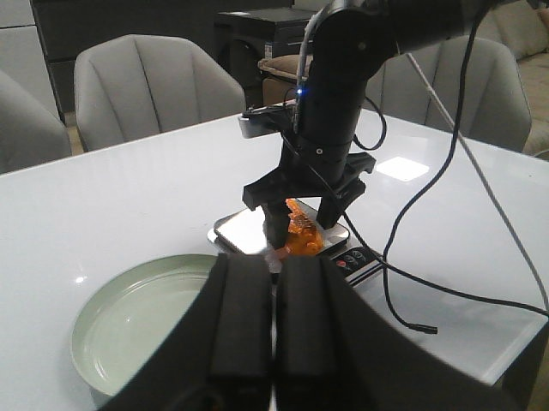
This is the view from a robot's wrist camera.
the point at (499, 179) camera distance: 74.2 centimeters
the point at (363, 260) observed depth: 50.5 centimeters
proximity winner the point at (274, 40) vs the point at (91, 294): the point at (91, 294)
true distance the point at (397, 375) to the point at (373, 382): 0.5 centimeters
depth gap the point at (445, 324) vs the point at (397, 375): 38.1 centimeters
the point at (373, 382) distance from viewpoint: 6.5 centimeters
